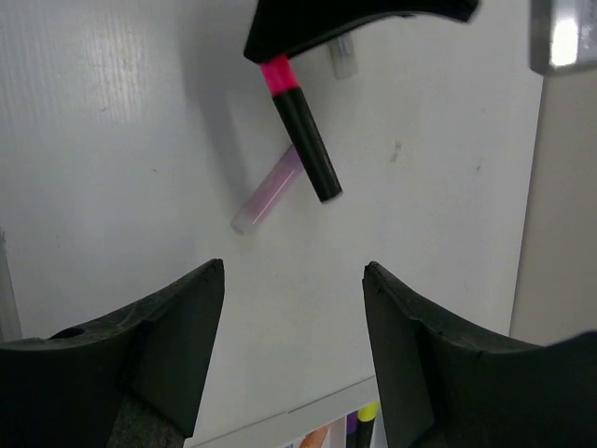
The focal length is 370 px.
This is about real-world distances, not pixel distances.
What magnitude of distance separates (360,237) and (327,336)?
12.6 cm

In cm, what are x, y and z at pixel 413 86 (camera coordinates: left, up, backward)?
(-12.8, 16.2, -43.7)

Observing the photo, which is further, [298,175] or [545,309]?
[545,309]

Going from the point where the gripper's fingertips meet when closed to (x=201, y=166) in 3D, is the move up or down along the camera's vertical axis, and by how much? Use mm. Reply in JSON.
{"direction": "up", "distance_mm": 68}

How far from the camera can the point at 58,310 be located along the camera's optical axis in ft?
0.951

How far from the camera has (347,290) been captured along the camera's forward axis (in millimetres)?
444

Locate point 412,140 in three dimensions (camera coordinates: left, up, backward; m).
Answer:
(-0.131, 0.100, -0.452)

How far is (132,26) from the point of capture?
0.916 ft

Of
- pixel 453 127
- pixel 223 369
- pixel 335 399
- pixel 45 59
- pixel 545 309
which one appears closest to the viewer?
pixel 45 59

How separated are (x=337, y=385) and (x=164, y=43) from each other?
422 millimetres

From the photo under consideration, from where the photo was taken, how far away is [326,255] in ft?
1.372

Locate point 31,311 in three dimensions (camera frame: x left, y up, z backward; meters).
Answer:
(0.213, -0.070, -0.280)

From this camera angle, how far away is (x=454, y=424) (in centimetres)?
6.3

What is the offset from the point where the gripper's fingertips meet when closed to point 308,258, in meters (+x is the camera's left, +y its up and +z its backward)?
(-0.008, -0.021, -0.256)

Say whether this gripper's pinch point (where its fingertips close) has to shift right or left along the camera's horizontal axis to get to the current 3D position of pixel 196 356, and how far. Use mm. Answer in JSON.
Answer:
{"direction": "left", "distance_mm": 28}

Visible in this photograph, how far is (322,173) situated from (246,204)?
0.143 m

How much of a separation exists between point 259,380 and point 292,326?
0.069m

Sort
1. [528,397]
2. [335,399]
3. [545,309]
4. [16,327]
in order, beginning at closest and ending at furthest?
1. [528,397]
2. [16,327]
3. [335,399]
4. [545,309]

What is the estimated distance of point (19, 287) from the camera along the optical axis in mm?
273

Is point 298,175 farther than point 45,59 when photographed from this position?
Yes

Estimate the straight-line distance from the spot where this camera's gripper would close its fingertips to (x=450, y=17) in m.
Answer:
0.132

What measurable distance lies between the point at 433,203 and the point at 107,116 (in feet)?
1.289

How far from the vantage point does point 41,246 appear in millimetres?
276

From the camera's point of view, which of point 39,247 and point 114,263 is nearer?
point 39,247

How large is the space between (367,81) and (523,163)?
0.348 m

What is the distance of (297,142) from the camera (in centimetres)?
22.5

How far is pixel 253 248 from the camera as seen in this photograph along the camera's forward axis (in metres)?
0.368
